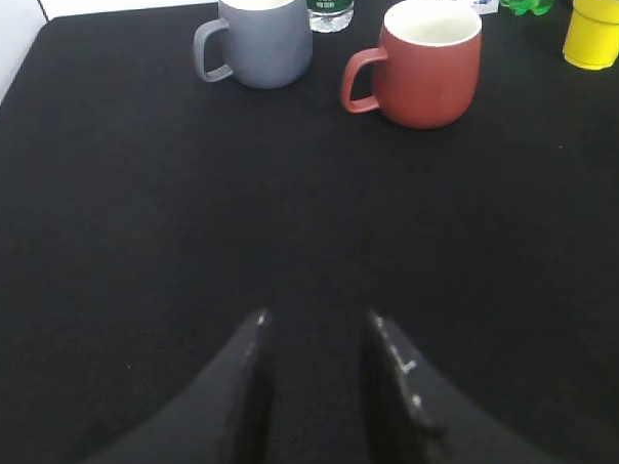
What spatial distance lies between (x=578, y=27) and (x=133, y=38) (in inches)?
17.87

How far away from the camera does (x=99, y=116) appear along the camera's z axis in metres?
0.464

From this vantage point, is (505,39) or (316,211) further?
(505,39)

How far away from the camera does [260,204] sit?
0.385 metres

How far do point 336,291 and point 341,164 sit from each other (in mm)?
123

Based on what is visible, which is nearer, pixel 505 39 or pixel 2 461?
pixel 2 461

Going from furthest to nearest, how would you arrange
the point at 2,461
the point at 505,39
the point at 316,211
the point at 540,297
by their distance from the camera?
the point at 505,39 → the point at 316,211 → the point at 540,297 → the point at 2,461

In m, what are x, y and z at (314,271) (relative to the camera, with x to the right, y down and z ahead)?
(0.003, 0.027, 0.343)

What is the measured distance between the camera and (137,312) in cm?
32.8

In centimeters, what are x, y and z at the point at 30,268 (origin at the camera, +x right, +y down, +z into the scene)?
(-19.5, 2.6, 35.4)

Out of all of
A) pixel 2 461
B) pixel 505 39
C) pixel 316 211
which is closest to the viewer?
pixel 2 461

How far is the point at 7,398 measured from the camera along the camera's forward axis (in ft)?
0.965

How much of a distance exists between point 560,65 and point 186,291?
0.413 m

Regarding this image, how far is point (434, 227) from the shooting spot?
0.364 metres

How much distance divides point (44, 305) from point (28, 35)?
15.04 inches

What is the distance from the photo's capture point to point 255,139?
435mm

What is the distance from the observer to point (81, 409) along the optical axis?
28.9 centimetres

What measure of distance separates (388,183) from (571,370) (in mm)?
176

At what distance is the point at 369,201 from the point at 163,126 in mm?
203

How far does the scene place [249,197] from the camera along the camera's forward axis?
1.280 feet

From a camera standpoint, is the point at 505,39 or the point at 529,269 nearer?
the point at 529,269

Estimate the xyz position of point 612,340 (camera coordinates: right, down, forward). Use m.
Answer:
(0.179, 0.064, 0.305)

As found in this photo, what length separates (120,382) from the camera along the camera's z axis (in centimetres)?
29.8
